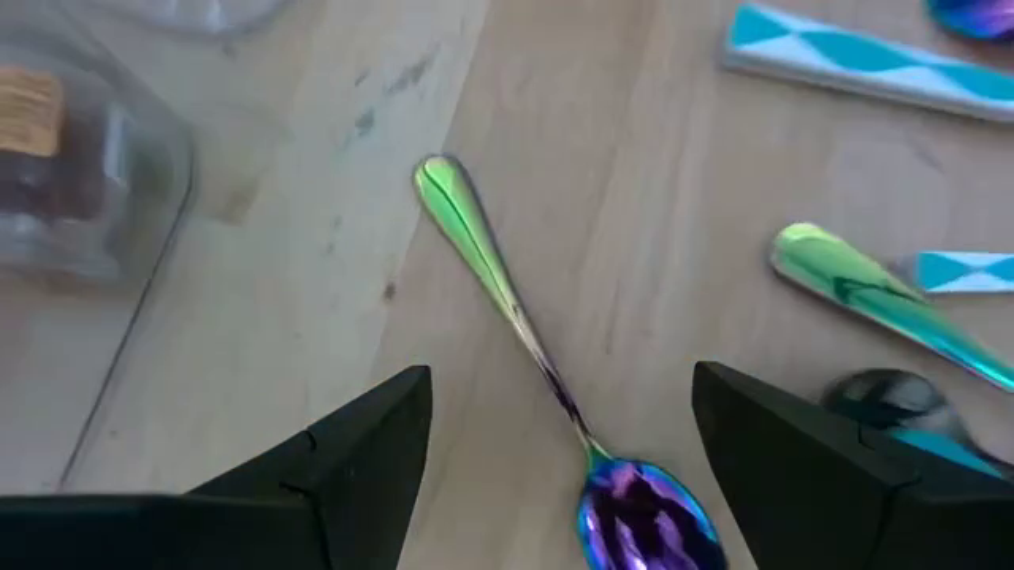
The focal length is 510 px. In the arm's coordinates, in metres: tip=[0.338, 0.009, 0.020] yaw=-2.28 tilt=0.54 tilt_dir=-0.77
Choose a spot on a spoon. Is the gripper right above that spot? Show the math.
Spoon: pixel (523, 334)
Going straight down, the gripper lands at: (546, 380)
Error right in the picture ≈ -0.006 m
Error up in the picture ≈ 0.012 m
Picture right, in the arm's axes = (cos(yaw), sin(yaw)) = (cos(-2.28), sin(-2.28)) = (-0.651, -0.759)
Picture up, in the arm's axes = (-sin(yaw), cos(yaw)) = (0.759, -0.651)
Move = error right · picture right + error up · picture up = -0.006 · (-0.651, -0.759) + 0.012 · (0.759, -0.651) = (0.013, -0.003) m
Goal = tip + move = (0.338, 0.009) + (0.013, -0.003) = (0.351, 0.006) m
Length of the move = √(0.013² + (-0.003)²) = 0.013 m
Lined up (within 0.02 m)? 0.013 < 0.02, so yes
